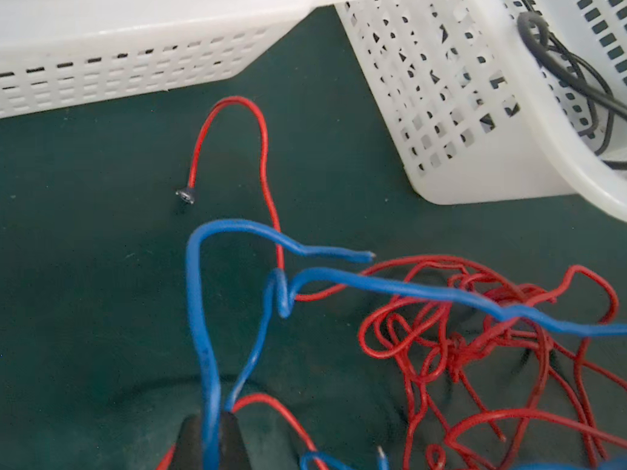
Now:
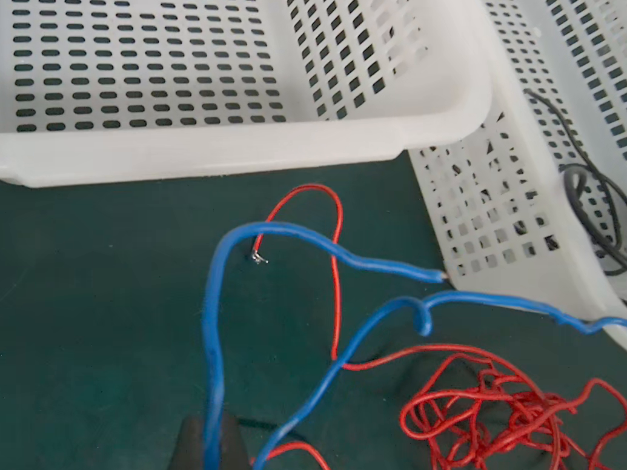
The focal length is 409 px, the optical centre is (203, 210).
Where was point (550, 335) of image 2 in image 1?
[526, 231]
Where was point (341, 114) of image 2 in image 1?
hidden
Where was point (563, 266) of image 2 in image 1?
[527, 132]
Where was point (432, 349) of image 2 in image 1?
[395, 263]
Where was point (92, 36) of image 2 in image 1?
out of view
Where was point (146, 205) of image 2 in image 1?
[51, 144]
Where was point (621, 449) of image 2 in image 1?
[610, 340]
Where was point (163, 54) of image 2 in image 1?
out of view
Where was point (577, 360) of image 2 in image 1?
[558, 253]
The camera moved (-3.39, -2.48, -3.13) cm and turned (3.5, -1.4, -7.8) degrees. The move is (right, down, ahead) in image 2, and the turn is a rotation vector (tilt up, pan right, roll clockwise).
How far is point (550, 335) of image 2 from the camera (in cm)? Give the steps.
Same point in image 1: (526, 231)
Lens distortion: small, but non-square pixels can throw off triangulation
Depth: about 27.6 cm
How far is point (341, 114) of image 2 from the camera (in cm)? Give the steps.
Same point in image 1: hidden, so can't triangulate
Depth: about 25.1 cm
